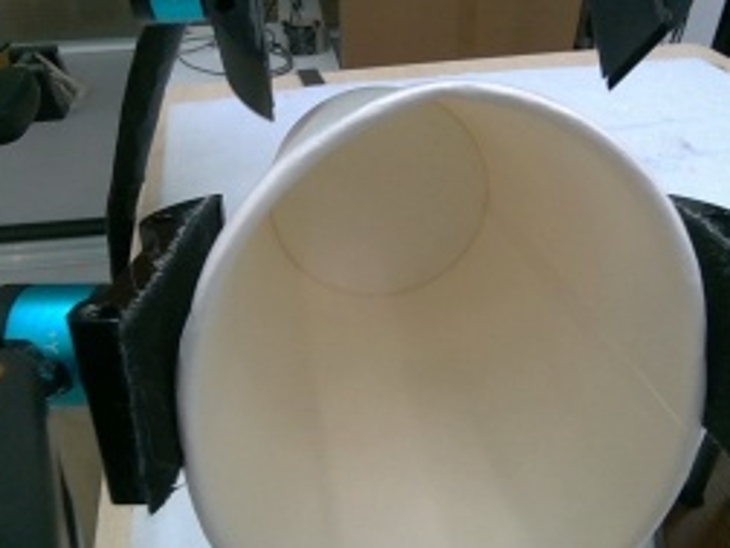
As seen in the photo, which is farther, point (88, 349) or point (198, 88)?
point (198, 88)

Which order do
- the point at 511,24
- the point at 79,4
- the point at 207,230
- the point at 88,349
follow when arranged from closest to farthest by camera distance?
the point at 88,349
the point at 207,230
the point at 511,24
the point at 79,4

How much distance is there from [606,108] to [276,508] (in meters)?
0.497

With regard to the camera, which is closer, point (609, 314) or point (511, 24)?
point (609, 314)

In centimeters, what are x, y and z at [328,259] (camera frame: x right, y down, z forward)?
(-1.0, -0.4, 17.5)

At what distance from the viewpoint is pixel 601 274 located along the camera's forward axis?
0.108 meters

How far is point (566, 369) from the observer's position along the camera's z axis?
0.118 m

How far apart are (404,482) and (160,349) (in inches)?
2.46

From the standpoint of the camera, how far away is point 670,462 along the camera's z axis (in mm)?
90

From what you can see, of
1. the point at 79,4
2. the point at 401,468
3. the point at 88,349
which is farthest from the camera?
the point at 79,4

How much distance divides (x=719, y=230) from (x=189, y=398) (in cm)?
7.9

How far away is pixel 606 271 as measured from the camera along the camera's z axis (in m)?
0.105

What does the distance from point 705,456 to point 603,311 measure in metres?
0.132

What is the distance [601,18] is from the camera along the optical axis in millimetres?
136

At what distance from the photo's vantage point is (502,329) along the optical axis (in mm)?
143

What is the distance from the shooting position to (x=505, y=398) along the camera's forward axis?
0.432 ft

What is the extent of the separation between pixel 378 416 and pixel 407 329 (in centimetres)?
3.1

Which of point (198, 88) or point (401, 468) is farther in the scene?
point (198, 88)

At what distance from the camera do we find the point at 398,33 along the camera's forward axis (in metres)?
1.850

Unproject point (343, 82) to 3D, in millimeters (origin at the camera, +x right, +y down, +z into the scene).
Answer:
(-19, -172, 566)

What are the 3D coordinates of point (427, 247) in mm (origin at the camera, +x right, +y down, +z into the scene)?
(17, -7, 171)

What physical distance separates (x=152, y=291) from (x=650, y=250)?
7.0cm

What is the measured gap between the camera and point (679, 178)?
422 mm
